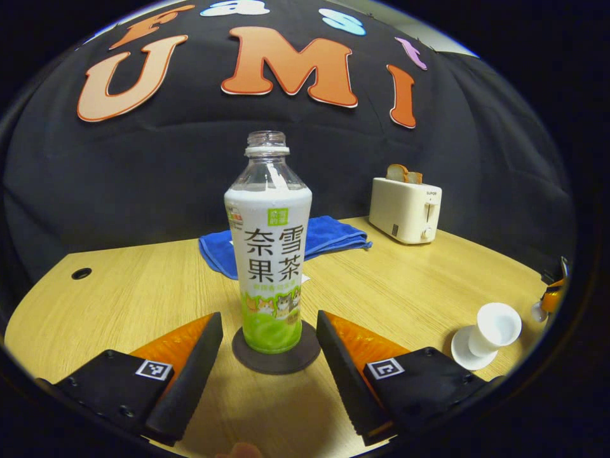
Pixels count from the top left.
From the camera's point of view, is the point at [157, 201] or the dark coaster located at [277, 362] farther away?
point at [157, 201]
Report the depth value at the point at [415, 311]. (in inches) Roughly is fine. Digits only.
9
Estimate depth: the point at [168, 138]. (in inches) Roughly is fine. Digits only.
12
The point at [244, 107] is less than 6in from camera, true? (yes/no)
no
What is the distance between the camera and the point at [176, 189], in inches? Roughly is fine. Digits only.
15
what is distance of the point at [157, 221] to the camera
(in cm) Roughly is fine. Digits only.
38
